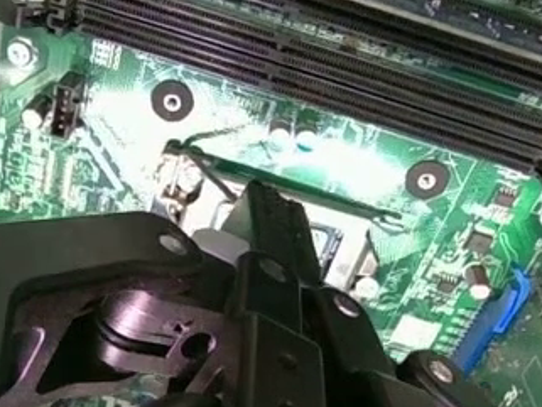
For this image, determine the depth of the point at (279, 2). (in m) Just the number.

0.169

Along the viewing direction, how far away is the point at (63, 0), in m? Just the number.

0.163

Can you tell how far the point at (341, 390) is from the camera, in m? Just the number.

0.107

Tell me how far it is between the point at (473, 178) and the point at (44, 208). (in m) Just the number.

0.129

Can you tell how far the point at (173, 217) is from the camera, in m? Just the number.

0.199

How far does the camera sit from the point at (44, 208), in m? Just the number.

0.207

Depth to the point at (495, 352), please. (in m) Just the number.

0.201

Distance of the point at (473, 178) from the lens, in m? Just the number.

0.194

